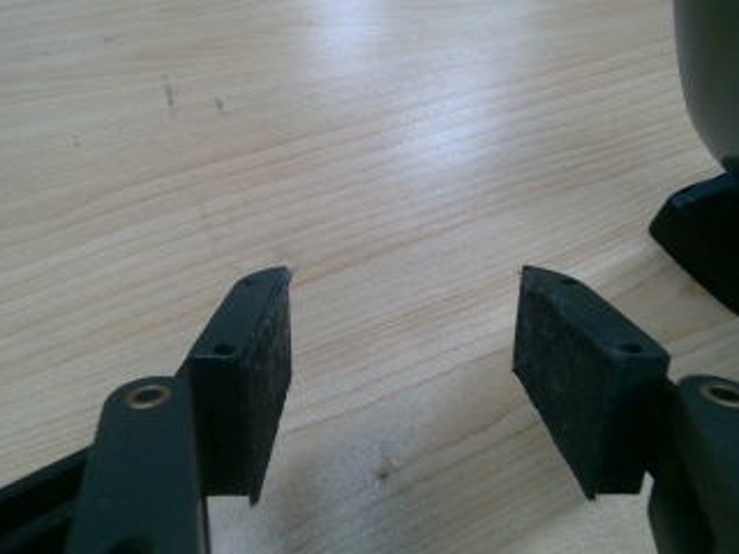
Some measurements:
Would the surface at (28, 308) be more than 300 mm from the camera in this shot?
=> No.
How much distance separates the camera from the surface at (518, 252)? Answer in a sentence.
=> The camera sees the surface at (518, 252) at a depth of 175 mm.
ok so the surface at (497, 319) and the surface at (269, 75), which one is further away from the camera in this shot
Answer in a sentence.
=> Comparing the surface at (497, 319) with the surface at (269, 75), the object at greater depth is the surface at (269, 75).
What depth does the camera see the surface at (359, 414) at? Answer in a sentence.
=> Measured from the camera, the surface at (359, 414) is 136 mm away.
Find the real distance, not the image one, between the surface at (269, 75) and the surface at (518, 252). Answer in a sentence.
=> As the crow flies, the surface at (269, 75) to the surface at (518, 252) is 157 mm.
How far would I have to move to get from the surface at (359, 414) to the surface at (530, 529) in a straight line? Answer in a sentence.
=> The straight-line distance between the surface at (359, 414) and the surface at (530, 529) is 50 mm.
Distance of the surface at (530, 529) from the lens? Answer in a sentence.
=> The surface at (530, 529) lies at roughly 119 mm from the camera.
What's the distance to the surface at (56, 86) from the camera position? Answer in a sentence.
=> From the lens, the surface at (56, 86) is about 242 mm away.
